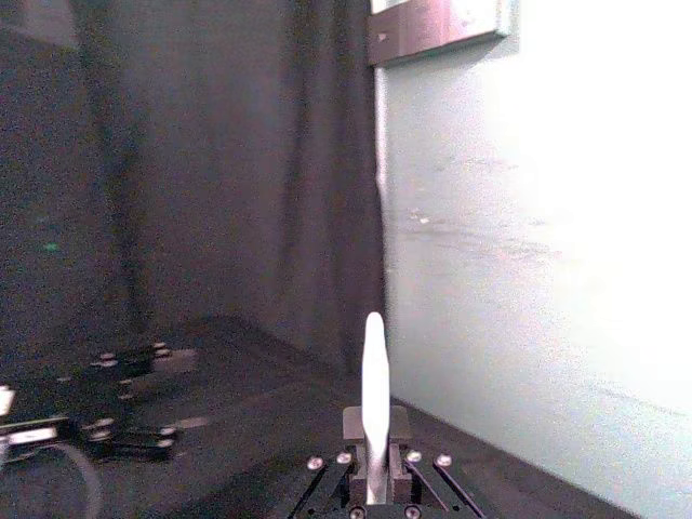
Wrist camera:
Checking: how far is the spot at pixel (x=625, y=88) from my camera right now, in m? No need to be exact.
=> 0.56
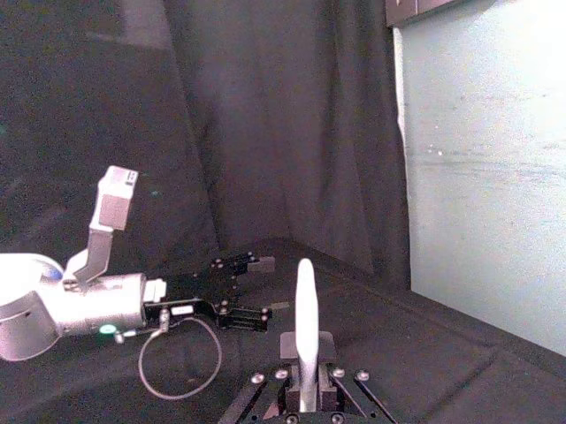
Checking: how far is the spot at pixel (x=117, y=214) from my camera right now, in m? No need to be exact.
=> 0.30
